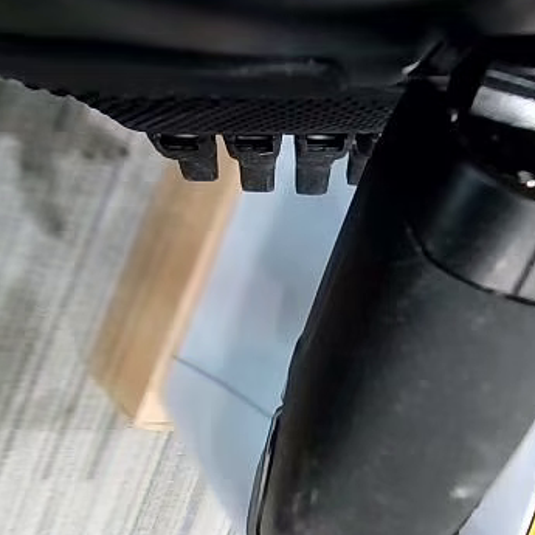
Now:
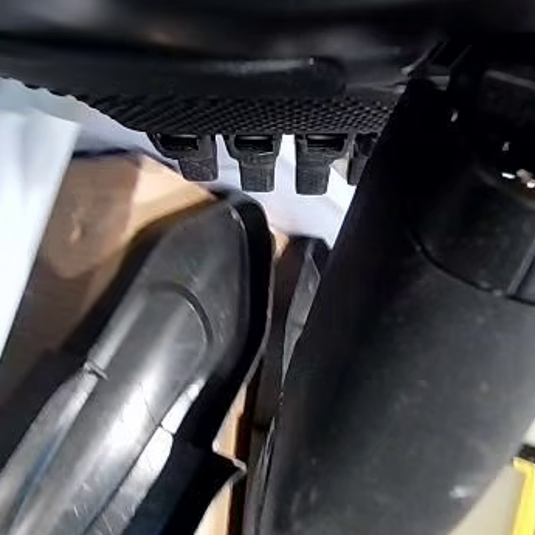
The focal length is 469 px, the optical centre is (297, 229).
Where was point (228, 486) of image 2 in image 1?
hidden
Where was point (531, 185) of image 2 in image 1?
on the gripper
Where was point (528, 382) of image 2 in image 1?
on the gripper
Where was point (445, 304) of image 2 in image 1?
on the gripper
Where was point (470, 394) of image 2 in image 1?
on the gripper
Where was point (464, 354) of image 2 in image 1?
on the gripper
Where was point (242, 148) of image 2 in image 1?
on the gripper
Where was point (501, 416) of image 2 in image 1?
on the gripper
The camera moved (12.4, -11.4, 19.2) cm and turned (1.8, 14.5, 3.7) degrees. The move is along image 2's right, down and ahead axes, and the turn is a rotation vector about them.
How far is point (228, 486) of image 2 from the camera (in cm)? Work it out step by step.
In image 1: hidden, so can't triangulate
Depth by eye ≈ 30.6 cm
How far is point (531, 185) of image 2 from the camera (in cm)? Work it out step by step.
In image 1: it moves with the camera, so can't triangulate
Depth by eye ≈ 5.4 cm
